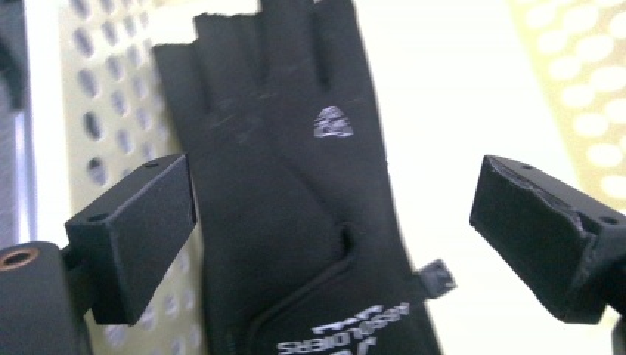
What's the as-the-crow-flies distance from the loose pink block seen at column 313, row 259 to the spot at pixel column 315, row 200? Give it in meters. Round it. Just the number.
No loose pink block in view.

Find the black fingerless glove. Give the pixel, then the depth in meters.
column 296, row 184, 0.15 meters

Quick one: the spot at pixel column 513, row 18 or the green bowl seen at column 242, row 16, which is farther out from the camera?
Not found.

